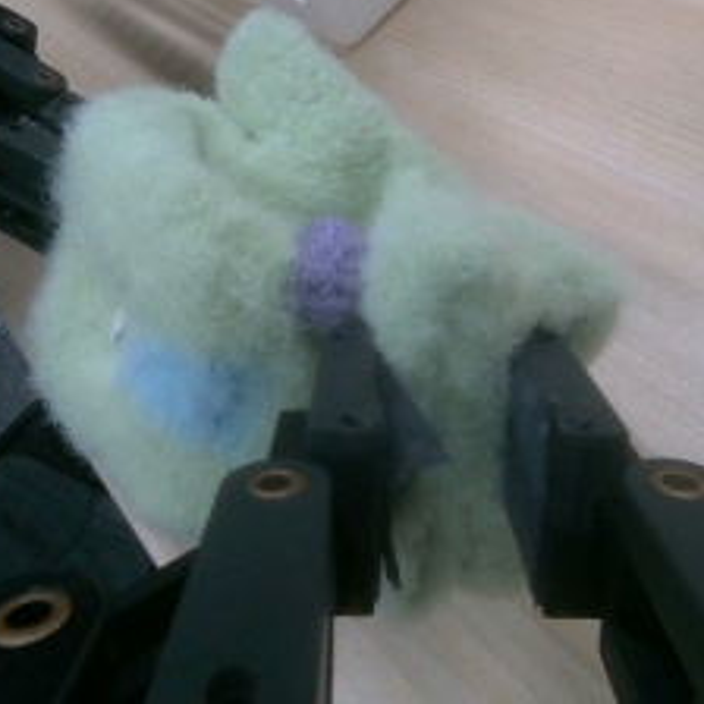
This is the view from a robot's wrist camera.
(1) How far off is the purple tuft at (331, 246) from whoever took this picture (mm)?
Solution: ~92 millimetres
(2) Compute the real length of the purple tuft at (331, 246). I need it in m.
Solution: ~0.016 metres
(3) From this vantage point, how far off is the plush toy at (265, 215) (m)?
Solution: ~0.096 metres
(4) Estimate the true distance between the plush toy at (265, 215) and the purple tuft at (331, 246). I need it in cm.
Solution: ~1.1 centimetres
